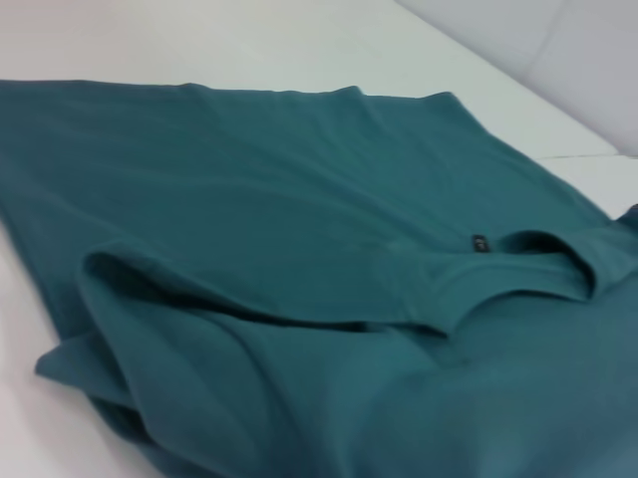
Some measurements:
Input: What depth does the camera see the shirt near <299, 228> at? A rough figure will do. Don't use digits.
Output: thirty-nine centimetres
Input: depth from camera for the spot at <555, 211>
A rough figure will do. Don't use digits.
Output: fifty-six centimetres
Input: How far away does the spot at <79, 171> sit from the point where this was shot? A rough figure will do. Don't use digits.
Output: thirty-six centimetres
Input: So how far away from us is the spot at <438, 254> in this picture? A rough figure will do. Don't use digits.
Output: forty centimetres
